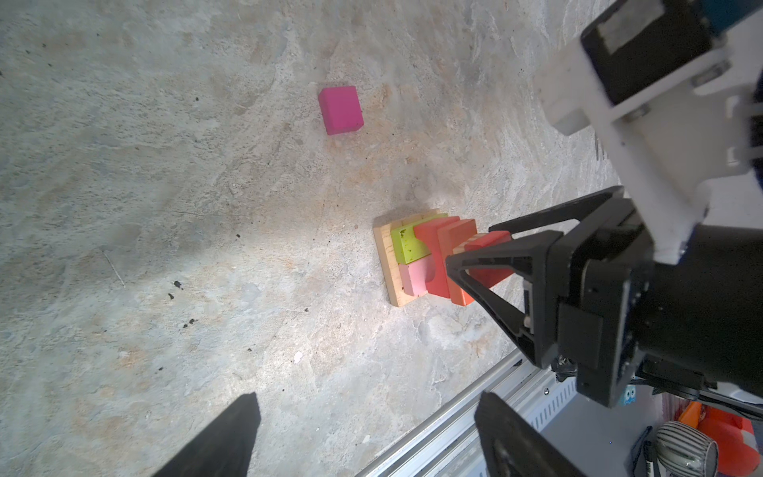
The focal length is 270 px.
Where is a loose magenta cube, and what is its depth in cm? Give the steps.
Position in the image: (341, 110)
Endpoints: (321, 114), (360, 104)
Size in the image = √((360 - 321)² + (114 - 104)²) = 40 px
True size ≈ 3.3 cm
Depth = focal length × true size / size in the image = 270 × 3.3 / 40 = 22.3 cm
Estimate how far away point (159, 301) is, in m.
0.181
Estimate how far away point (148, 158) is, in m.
0.175
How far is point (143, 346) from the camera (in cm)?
17.8
